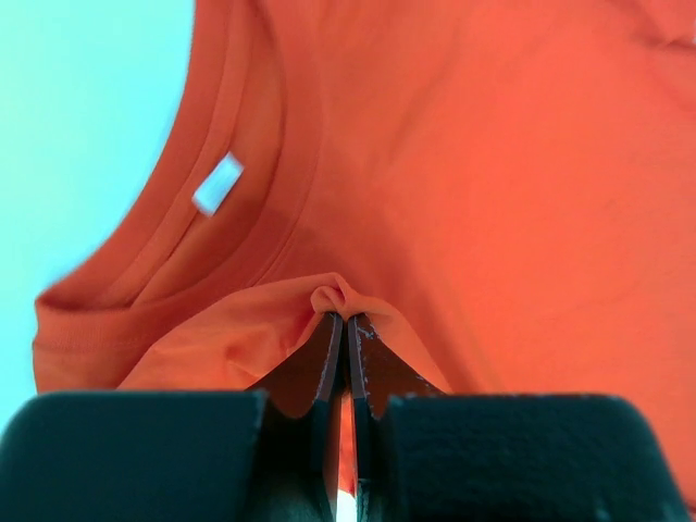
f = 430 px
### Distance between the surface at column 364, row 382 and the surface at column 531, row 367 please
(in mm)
approx. 207 mm

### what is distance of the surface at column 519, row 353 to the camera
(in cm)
approx. 25.5 cm

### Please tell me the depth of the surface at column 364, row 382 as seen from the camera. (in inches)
approx. 3.4 in

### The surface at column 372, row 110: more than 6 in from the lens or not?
yes

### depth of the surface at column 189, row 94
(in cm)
approx. 19.8 cm

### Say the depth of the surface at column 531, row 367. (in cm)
approx. 25.8 cm

